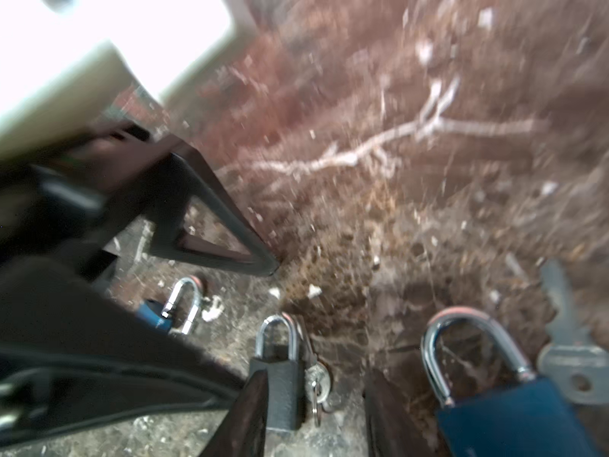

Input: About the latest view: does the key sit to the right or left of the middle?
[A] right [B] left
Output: [A]
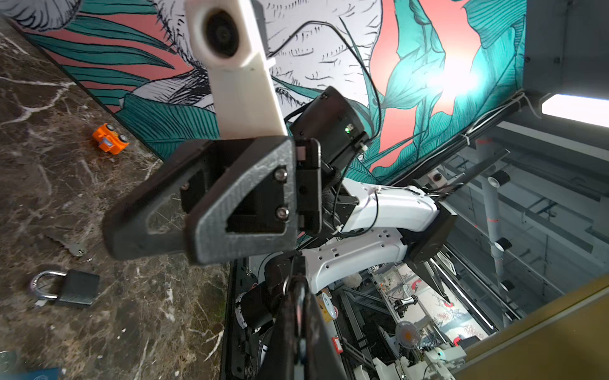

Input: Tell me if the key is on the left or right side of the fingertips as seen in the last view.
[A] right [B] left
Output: [B]
